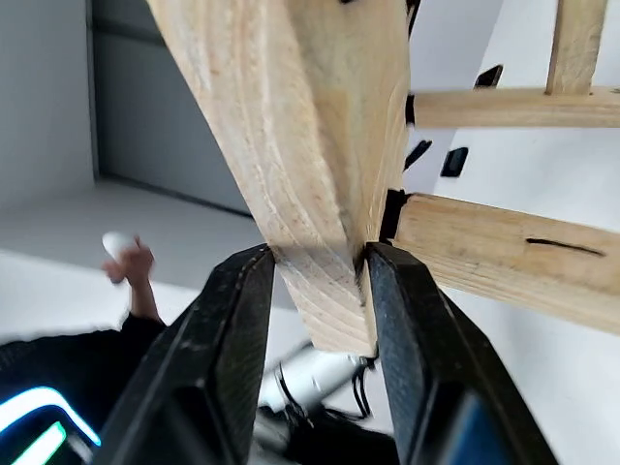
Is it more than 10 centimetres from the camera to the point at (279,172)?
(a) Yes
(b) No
b
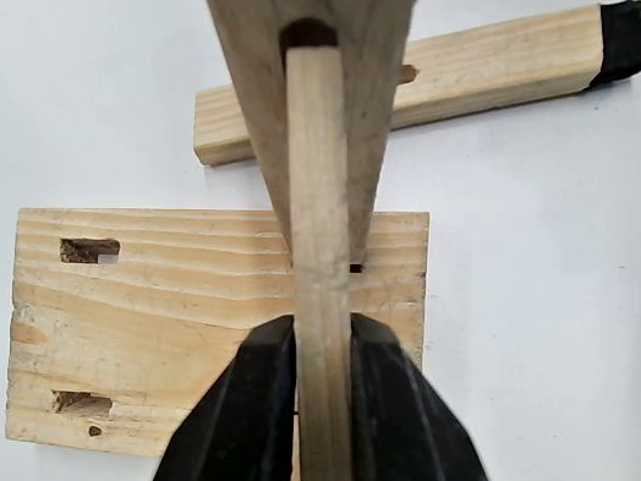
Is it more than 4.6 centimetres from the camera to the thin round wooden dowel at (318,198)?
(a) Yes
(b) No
a
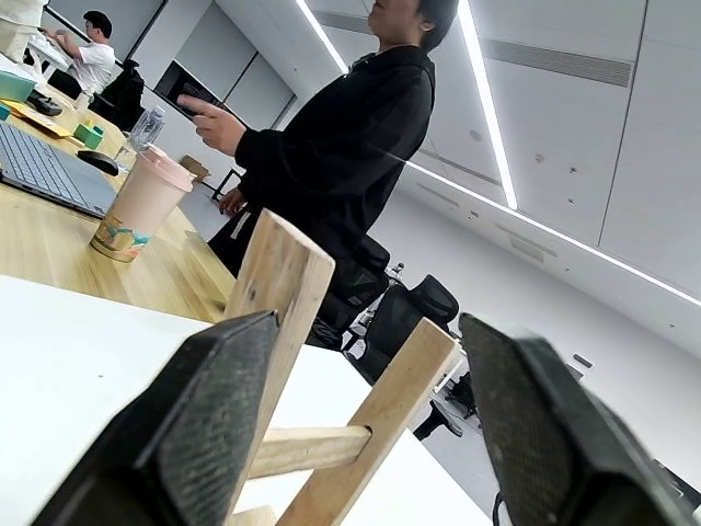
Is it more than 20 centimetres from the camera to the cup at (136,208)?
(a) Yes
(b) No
a
